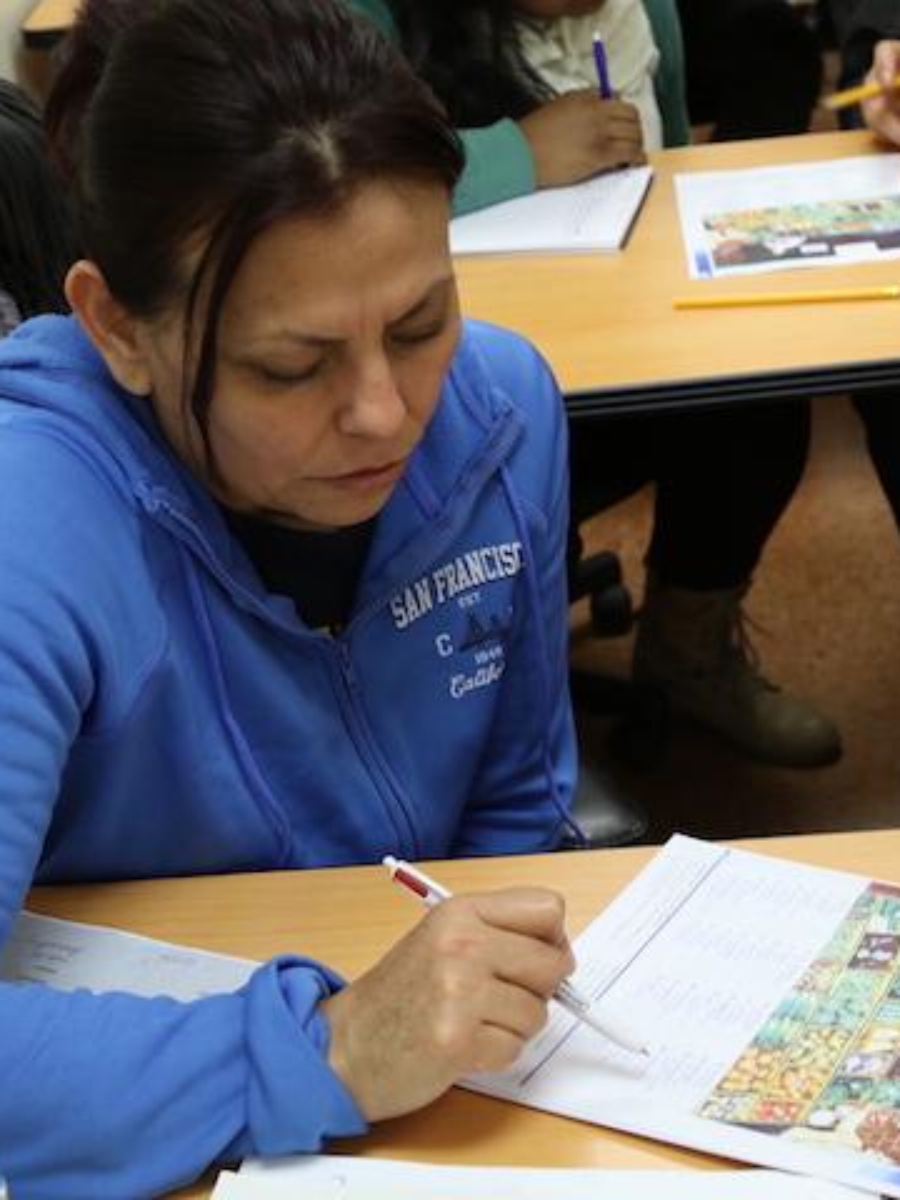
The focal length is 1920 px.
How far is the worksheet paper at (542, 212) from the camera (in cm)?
227.5
